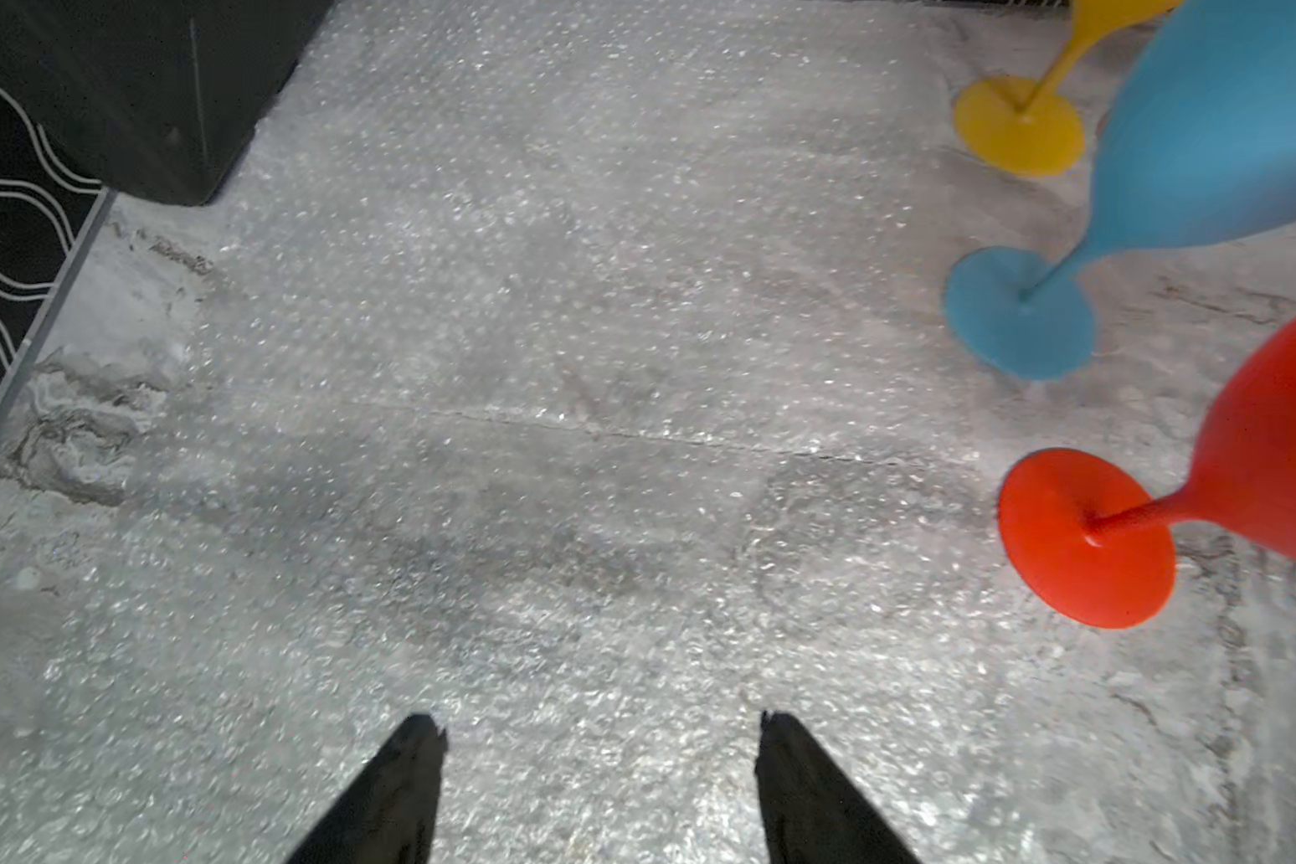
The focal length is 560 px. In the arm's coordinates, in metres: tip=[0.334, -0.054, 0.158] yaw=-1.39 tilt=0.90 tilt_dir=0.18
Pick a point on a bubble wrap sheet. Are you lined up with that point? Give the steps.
Bubble wrap sheet: at (518, 429)
Spot straight below the gripper: (605, 735)
Gap right in the image ≈ -0.043 m
Gap up in the image ≈ 0.128 m
Image right, in the arm's axes = (cos(yaw), sin(yaw)) = (cos(-1.39), sin(-1.39)) = (0.180, -0.984)
Image up, in the arm's axes = (-sin(yaw), cos(yaw)) = (0.984, 0.180)
Move = gap right × image right + gap up × image up = -0.043 × (0.180, -0.984) + 0.128 × (0.984, 0.180) = (0.118, 0.065) m
New position = tip + move = (0.334, -0.054) + (0.118, 0.065) = (0.452, 0.011) m
Distance to move = √(0.118² + 0.065²) = 0.135 m
Lined up (within 0.02 m)? 0.135 ≥ 0.02, so no
